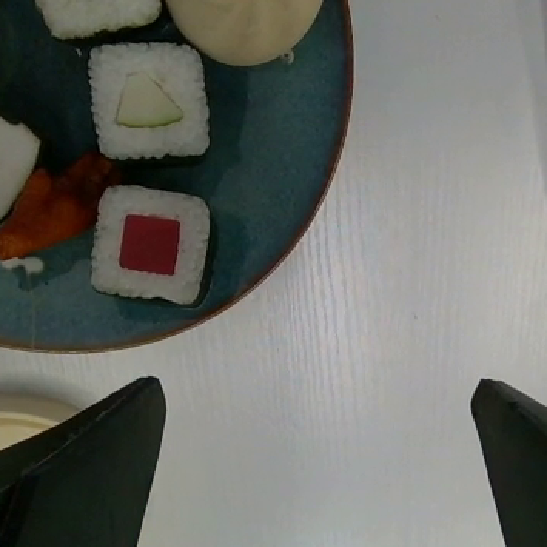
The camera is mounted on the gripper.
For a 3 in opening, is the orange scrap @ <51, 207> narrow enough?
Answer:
yes
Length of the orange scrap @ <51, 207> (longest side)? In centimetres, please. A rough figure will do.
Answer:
4 cm
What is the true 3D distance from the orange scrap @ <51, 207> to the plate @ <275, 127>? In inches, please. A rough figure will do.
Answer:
4 in
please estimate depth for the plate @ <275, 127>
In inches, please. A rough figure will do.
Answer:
9 in
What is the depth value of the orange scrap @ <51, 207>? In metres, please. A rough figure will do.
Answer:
0.22 m
